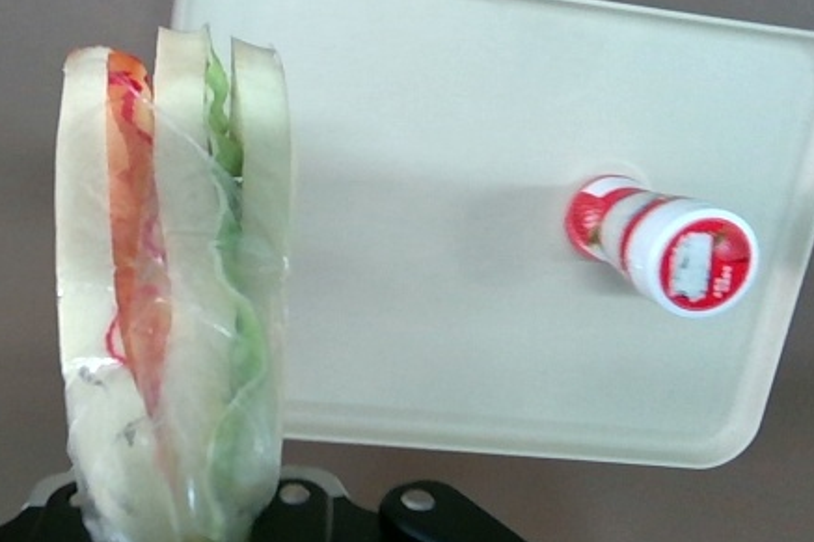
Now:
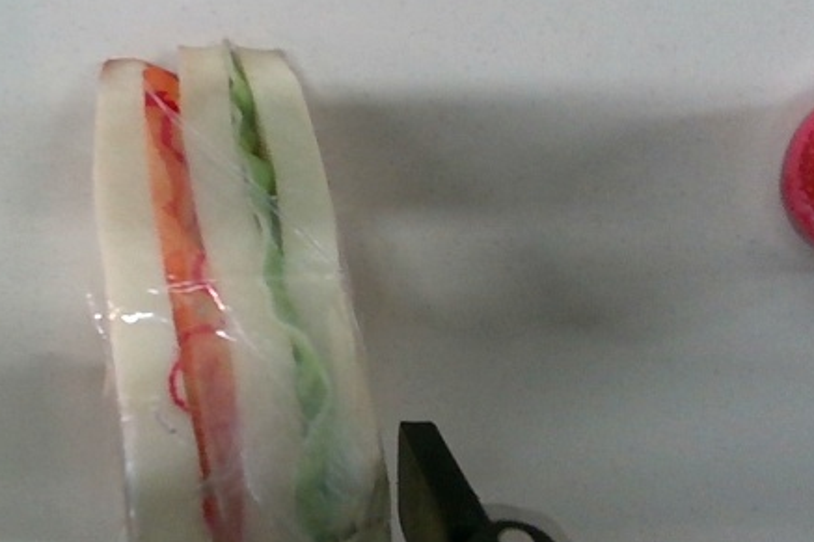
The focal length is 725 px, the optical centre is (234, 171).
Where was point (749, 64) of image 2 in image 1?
[551, 162]
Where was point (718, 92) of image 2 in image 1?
[538, 172]
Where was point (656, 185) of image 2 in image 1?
[510, 211]
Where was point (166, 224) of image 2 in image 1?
moved
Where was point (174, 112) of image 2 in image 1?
moved
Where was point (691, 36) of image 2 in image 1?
[530, 147]
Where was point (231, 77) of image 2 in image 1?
moved
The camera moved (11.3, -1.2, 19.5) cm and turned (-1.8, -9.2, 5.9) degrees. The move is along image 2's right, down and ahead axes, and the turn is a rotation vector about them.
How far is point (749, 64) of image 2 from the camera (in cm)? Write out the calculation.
Match in image 1: (551, 162)
Lens distortion: small
With the camera's turn undone = (551, 162) rotated by (1.8, 9.2, -5.9) degrees = (698, 95)
Disparity in x = 698 - 749 = -51 px
Pixels from centre = 698 - 234 = 464 px
Depth = (focal length * move right - pixels from centre * move ahead) / disparity = (725 * 11.3 - 464 * 19.5) / (-51) = (8192.5 - 9048) / (-51) = -855.5 / (-51) = 16.8 cm
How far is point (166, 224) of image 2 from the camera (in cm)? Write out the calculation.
Match in image 1: it moved, so can't triangulate
Depth ~ 13.1 cm
